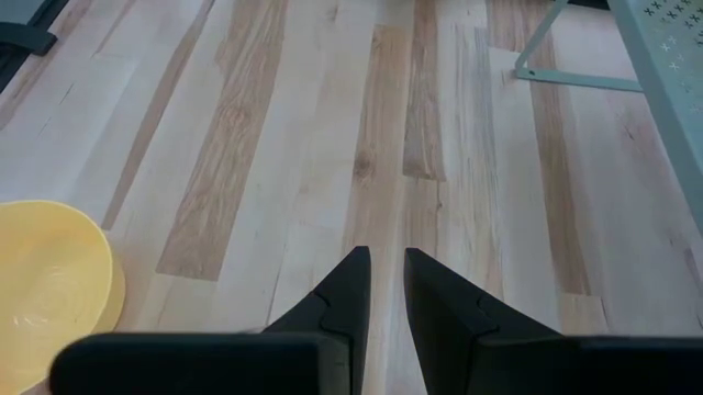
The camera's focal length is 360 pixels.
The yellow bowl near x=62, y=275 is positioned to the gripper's left.
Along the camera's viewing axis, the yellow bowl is two hundred fifty-five millimetres out.
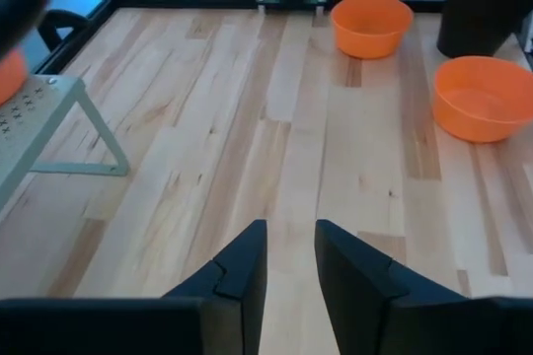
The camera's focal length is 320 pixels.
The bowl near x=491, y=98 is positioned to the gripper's right.
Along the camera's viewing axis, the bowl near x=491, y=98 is four hundred eleven millimetres out.
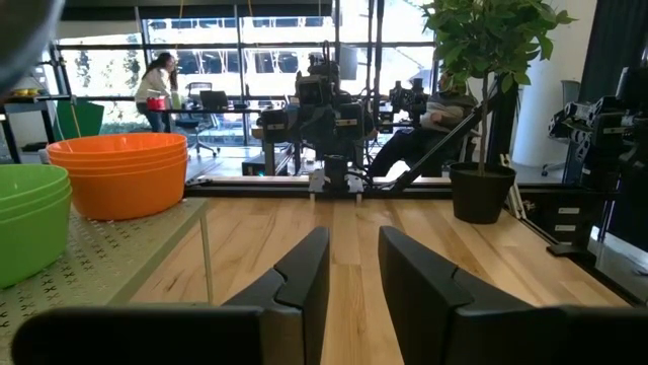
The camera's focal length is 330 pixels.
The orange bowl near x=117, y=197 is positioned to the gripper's left.
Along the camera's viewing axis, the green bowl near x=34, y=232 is two hundred four millimetres out.
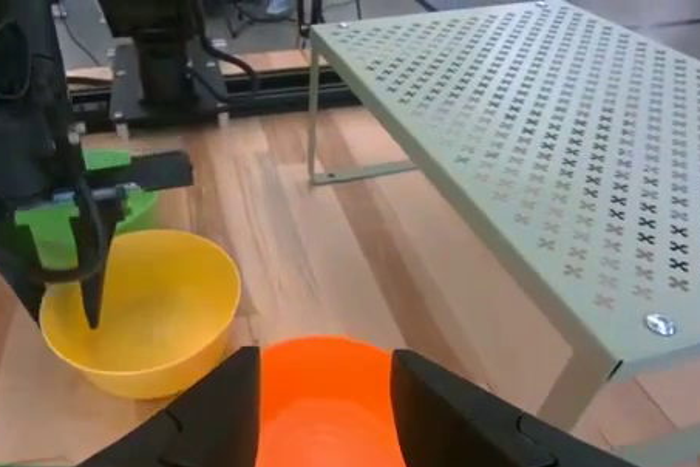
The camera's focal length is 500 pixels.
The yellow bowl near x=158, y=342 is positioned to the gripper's left.
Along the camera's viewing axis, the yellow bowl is three hundred thirty-four millimetres out.
